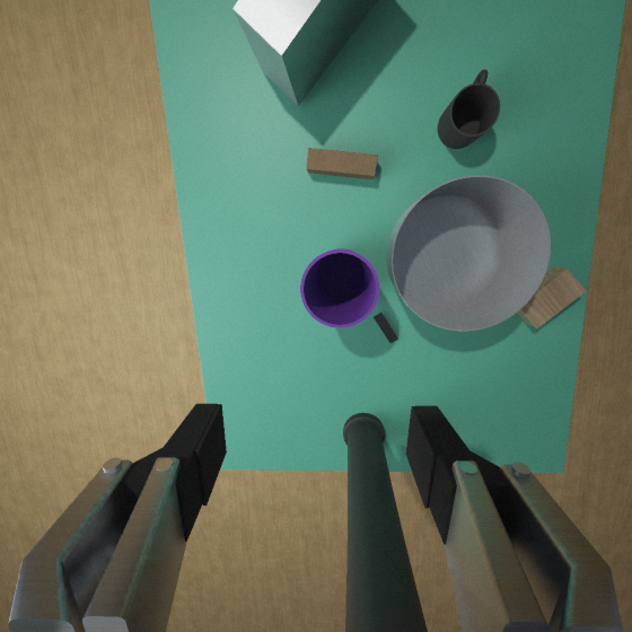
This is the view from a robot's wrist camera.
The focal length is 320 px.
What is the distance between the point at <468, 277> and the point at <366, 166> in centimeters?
28.1 centimetres.
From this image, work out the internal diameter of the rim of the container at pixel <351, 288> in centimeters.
10.3 centimetres.
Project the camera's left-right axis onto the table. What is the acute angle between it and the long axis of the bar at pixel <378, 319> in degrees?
56 deg.
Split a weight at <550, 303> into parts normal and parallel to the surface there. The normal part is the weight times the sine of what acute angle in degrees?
90 deg.
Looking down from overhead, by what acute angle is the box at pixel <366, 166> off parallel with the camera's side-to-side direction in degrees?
7 deg.
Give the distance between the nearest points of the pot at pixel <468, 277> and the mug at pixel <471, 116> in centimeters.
7.0 centimetres.
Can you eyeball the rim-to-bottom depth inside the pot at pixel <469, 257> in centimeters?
12.8 centimetres.
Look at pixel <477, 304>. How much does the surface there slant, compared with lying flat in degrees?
84 deg.
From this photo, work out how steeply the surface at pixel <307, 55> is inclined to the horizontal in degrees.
90 deg.
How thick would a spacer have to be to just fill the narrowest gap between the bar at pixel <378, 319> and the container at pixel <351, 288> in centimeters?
5.5 centimetres.
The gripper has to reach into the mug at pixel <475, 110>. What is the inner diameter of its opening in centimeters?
6.9 centimetres.
